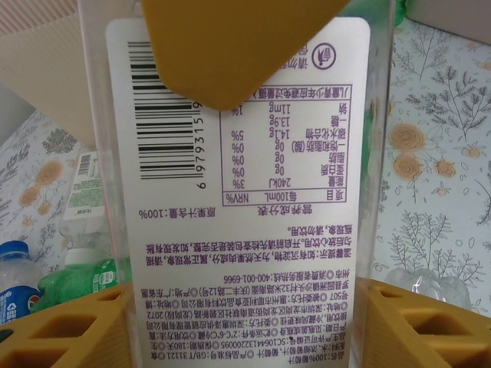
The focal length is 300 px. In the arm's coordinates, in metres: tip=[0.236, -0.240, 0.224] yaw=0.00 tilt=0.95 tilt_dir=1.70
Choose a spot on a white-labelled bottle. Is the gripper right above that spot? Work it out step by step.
White-labelled bottle: pixel (245, 192)
Spot straight below the gripper: (248, 296)
Gap right in the picture ≈ 0.008 m
Gap up in the picture ≈ 0.014 m
Picture right, in the arm's axes = (cos(yaw), sin(yaw)) = (cos(0.00), sin(0.00)) = (1.000, 0.000)
Picture up, in the arm's axes = (-sin(yaw), cos(yaw)) = (0.000, 1.000)
Move = gap right · picture right + gap up · picture up = 0.008 · (1.000, 0.000) + 0.014 · (0.000, 1.000) = (0.008, 0.014) m
New position = tip + move = (0.236, -0.240) + (0.008, 0.014) = (0.244, -0.226) m
Distance to move = √(0.008² + 0.014²) = 0.016 m
Lined up (within 0.02 m)? 0.016 < 0.02, so yes
